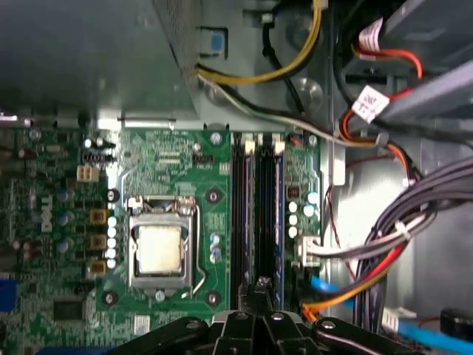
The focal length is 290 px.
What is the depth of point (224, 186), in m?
0.22
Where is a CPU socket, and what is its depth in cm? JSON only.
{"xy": [161, 234], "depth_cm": 21.0}
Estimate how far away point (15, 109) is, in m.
0.20
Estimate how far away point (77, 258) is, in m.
0.21
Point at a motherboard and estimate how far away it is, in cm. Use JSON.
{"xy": [135, 229], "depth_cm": 21.0}
